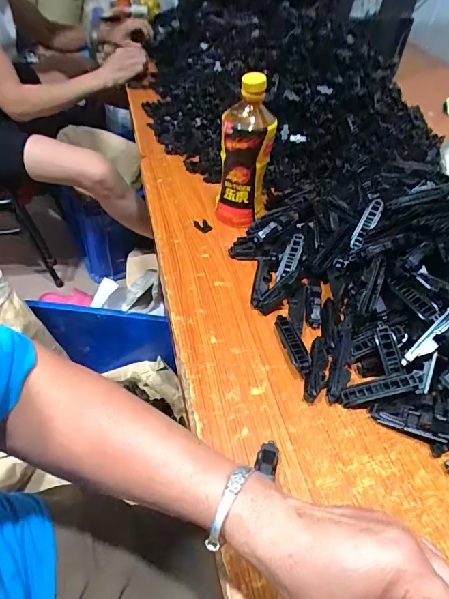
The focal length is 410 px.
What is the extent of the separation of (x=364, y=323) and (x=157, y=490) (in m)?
0.304

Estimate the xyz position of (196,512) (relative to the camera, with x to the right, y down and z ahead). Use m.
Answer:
(-0.018, 0.136, 0.259)

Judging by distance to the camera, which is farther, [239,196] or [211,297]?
[239,196]

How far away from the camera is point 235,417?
0.396 m

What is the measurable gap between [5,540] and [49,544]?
4.3cm

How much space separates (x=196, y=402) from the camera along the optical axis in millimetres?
404

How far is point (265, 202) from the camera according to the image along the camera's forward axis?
0.661 metres

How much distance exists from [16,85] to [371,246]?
0.862m

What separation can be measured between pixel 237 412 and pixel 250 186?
313mm

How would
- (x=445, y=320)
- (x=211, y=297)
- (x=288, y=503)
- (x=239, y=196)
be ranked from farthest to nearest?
1. (x=239, y=196)
2. (x=211, y=297)
3. (x=445, y=320)
4. (x=288, y=503)

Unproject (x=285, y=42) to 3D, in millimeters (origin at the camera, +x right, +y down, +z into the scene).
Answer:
(107, -451, 711)

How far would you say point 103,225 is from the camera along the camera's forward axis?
1.251 meters

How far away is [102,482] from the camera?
27.6cm

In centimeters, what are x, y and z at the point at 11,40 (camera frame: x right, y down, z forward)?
(-57.6, -69.9, 109.4)

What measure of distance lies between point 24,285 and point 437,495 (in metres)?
1.345

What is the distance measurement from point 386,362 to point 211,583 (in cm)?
28.4

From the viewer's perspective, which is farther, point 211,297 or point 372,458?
point 211,297

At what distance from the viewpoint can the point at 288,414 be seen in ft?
1.329

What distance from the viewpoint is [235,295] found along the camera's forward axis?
511 mm

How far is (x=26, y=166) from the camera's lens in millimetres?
1041

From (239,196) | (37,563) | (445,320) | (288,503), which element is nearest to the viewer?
(288,503)

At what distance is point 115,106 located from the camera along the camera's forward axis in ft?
4.826

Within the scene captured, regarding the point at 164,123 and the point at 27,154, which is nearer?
the point at 164,123
